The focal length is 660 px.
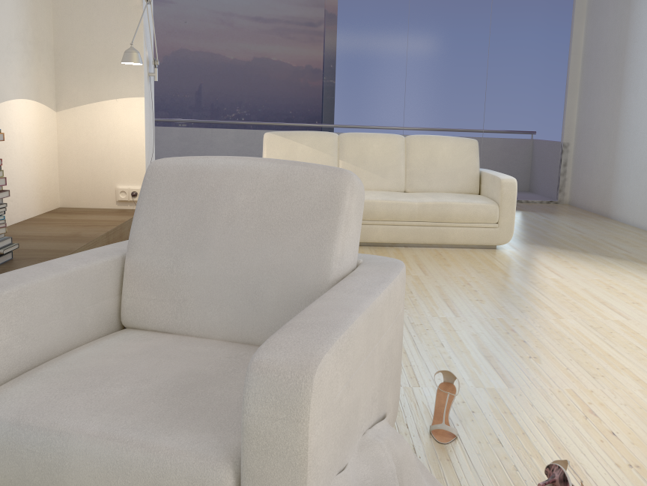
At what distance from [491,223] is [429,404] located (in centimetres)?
306

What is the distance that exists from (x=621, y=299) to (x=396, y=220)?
6.02ft

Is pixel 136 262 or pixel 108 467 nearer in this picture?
pixel 108 467

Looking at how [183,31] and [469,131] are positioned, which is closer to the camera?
[469,131]

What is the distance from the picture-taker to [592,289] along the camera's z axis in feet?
13.1

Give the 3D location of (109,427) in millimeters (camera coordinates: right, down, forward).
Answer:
(-409, 351, 1291)

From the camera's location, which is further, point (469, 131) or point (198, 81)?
point (198, 81)

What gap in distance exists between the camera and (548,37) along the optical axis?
795 cm

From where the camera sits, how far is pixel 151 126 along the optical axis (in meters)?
5.73

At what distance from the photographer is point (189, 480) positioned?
1.21 m

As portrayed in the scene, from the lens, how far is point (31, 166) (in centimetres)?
502

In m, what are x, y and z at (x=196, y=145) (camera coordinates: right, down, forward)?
(-1.75, -1.34, 9.19)

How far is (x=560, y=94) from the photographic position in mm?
8083

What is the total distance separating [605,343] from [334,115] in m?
5.57

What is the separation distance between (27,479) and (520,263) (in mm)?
3920

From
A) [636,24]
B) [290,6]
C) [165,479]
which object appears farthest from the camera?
[290,6]

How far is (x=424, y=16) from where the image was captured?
7879 mm

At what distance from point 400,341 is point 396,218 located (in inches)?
131

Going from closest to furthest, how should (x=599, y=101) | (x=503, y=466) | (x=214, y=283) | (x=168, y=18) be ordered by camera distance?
1. (x=214, y=283)
2. (x=503, y=466)
3. (x=599, y=101)
4. (x=168, y=18)

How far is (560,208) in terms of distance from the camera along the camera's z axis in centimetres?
782

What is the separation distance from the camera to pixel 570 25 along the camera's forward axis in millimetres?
7935

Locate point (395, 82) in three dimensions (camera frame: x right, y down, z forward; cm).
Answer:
(87, -195, 802)

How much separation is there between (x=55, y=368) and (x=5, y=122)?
3.56 meters
